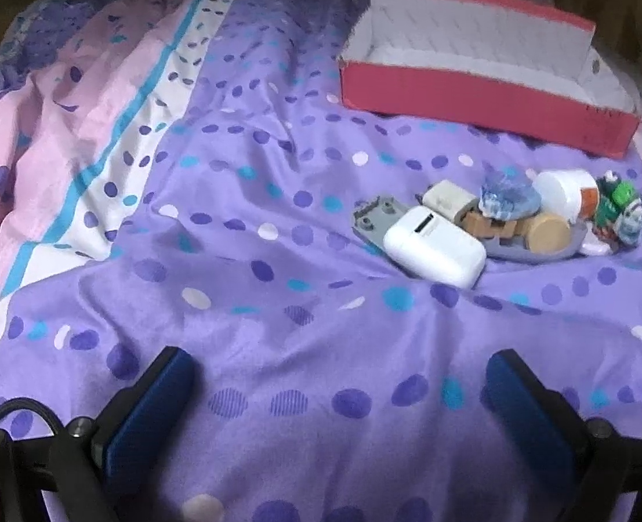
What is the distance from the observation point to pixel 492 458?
0.313 ft

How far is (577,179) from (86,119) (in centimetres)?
48.4

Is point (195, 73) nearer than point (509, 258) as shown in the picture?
No

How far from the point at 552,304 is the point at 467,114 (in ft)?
0.59

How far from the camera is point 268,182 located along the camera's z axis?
0.25 meters

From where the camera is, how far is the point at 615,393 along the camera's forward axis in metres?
0.12

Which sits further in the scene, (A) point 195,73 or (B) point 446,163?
(A) point 195,73

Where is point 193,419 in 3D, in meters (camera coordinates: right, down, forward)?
(-0.044, 0.054, 0.107)

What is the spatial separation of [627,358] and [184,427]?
200 millimetres

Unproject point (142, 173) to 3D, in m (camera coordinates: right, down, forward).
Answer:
(-0.149, -0.071, 0.264)

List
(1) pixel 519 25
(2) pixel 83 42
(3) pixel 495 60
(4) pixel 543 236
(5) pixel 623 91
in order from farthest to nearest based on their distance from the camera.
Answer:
(2) pixel 83 42, (3) pixel 495 60, (1) pixel 519 25, (5) pixel 623 91, (4) pixel 543 236

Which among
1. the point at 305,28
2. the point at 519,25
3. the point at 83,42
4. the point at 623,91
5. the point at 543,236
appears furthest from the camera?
the point at 83,42

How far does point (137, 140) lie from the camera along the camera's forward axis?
0.940 ft

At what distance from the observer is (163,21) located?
1.495 ft

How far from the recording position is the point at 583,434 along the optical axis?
6.3cm

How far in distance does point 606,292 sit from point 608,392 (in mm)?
69

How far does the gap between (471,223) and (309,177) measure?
0.12 metres

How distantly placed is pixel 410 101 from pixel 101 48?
60.4 cm

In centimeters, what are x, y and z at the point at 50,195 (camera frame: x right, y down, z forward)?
(-25.9, -5.9, 26.5)

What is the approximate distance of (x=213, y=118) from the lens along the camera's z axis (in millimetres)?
273

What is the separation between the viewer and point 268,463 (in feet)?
0.32

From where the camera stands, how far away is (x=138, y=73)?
1.122 ft

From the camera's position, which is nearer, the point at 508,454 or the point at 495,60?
the point at 508,454
